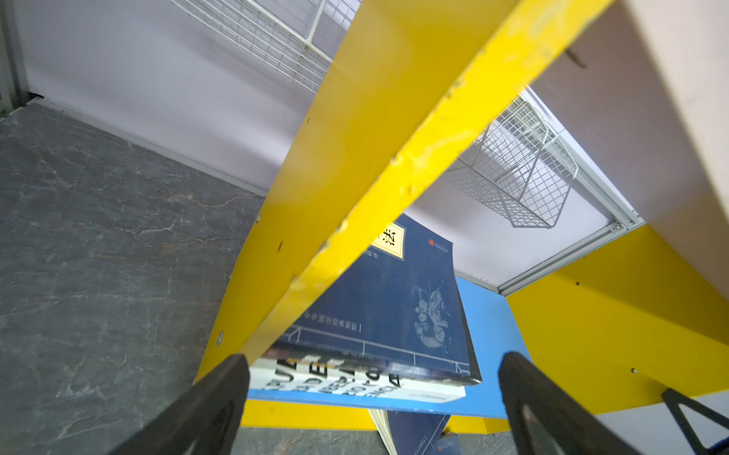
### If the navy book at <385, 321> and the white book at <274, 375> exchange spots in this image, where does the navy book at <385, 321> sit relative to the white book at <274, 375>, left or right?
left

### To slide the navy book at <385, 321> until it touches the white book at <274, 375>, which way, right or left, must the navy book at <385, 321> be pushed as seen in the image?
left

